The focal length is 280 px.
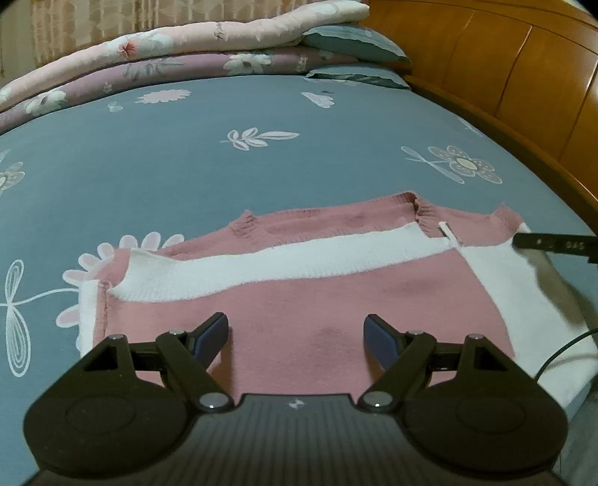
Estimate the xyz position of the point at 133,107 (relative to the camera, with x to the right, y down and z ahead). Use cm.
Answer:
(-39.4, -35.4, 52.6)

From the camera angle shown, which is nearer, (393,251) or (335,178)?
(393,251)

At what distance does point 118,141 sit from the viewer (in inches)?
15.27

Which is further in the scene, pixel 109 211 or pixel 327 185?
pixel 327 185

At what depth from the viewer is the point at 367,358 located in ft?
0.510

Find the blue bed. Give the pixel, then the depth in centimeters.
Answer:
(261, 168), 34.5 centimeters

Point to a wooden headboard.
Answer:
(504, 56)

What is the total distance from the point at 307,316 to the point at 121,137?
1.532 feet

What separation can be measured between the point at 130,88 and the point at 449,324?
40.57 inches

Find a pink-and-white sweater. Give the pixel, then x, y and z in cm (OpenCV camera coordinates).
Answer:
(299, 299), at (0.2, 3.2, 18.6)

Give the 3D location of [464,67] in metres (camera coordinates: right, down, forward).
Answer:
(0.584, -0.638, 0.669)

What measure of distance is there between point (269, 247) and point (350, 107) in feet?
1.726

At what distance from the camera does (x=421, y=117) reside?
2.116 ft

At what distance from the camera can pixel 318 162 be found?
1.218ft

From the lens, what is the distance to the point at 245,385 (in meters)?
0.141

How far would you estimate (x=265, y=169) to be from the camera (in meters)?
0.342

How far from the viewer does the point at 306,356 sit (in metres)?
0.159

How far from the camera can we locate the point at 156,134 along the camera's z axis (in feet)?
1.338

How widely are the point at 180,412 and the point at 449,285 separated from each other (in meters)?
0.219

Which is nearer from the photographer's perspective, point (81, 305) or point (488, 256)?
point (81, 305)
